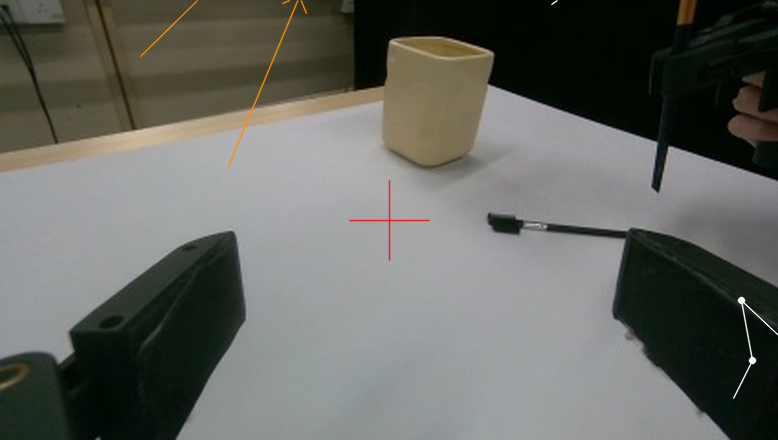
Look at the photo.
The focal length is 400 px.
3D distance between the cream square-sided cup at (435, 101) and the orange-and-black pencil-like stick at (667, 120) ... 17.9 centimetres
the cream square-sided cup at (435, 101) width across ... 10.1 centimetres
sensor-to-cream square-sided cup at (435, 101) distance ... 36.2 centimetres
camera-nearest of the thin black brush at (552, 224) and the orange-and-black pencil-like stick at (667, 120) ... The orange-and-black pencil-like stick
